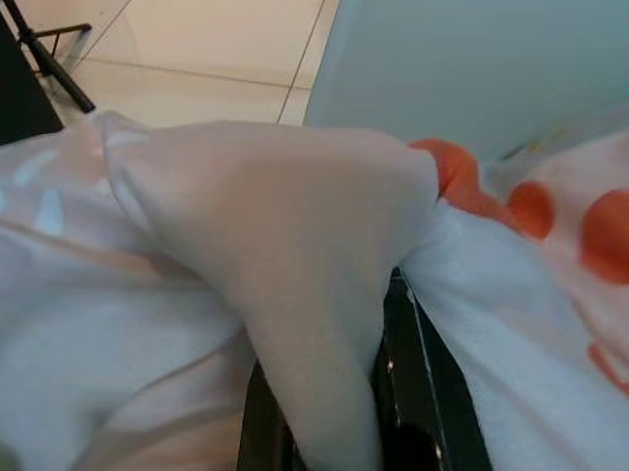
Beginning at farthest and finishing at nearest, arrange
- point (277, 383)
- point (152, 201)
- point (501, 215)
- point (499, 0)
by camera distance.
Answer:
point (499, 0) → point (501, 215) → point (152, 201) → point (277, 383)

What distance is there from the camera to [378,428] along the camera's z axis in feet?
0.221

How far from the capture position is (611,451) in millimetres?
92

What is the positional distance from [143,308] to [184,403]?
0.090 ft

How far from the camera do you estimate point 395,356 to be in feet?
0.223

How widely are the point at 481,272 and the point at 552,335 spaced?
0.021 meters

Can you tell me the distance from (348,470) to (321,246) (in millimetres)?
29

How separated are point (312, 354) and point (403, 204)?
42 mm

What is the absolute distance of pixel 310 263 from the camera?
69 mm

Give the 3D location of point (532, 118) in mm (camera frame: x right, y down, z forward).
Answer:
(155, -83, 353)

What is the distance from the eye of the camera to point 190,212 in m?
0.084

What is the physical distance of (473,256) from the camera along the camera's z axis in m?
0.116

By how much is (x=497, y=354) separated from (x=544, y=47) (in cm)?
29.6

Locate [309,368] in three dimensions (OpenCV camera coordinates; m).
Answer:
(-0.001, 0.017, 0.064)

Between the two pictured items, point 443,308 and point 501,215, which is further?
point 501,215

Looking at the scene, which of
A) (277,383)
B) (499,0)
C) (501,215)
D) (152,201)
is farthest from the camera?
(499,0)

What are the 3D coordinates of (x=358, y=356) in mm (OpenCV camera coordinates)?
(6, 16, 69)

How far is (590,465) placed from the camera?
8.7cm

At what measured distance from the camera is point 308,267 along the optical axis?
68 mm

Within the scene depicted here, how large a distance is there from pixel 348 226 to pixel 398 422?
29mm

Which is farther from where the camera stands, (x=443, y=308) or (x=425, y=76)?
(x=425, y=76)

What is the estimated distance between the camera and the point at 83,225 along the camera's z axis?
13.2 cm

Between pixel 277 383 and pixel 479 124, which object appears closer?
pixel 277 383
